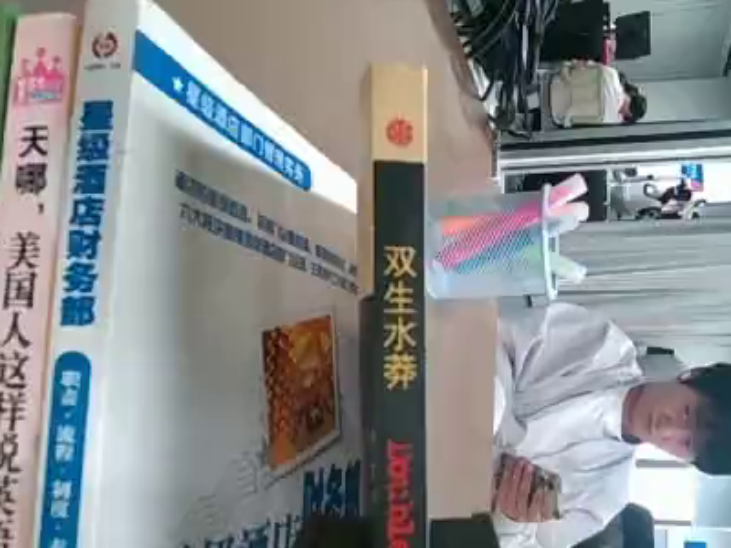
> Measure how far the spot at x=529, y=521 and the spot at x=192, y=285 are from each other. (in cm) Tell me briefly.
Straight line: 107.0 cm.
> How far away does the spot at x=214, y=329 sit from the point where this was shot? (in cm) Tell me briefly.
Looks like 18.8 cm.
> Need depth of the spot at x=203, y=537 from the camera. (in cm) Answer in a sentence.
The spot at x=203, y=537 sits about 17.8 cm away.
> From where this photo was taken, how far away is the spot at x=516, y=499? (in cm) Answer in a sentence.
It's 110.6 cm away.
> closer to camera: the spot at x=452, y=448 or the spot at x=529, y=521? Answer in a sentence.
The spot at x=452, y=448 is closer to the camera.
